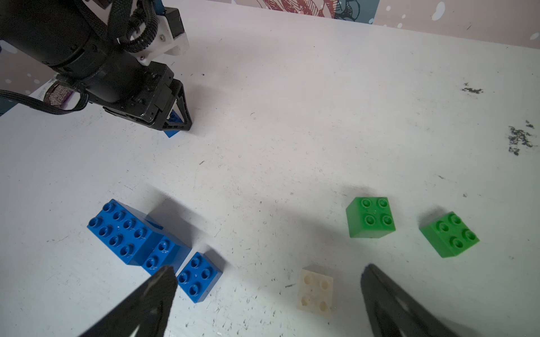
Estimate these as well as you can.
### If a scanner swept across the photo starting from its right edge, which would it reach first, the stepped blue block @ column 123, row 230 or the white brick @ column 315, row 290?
the white brick

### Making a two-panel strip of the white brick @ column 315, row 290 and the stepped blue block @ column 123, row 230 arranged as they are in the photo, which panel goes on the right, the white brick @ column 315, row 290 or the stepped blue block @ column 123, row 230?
the white brick

